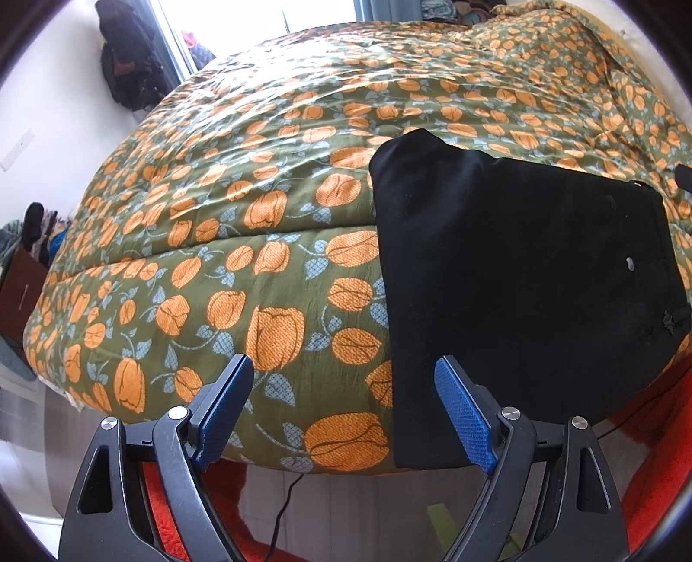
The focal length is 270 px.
| distance camera to the surface at (289,480) | 51.4 cm. |
| the surface at (549,207) vs the surface at (390,481) farther | The surface at (390,481). |
| 3D distance between the surface at (501,269) and the surface at (519,173) | 8.7 cm. |
| the surface at (175,347) camera distance | 18.8 cm. |
| the surface at (260,124) compared to the surface at (501,269), nearer | The surface at (501,269). |
| Euclidean the surface at (175,347)–the surface at (549,207) | 32.8 cm. |
| 3D dist the surface at (260,124) to the surface at (390,481) | 76.4 cm. |
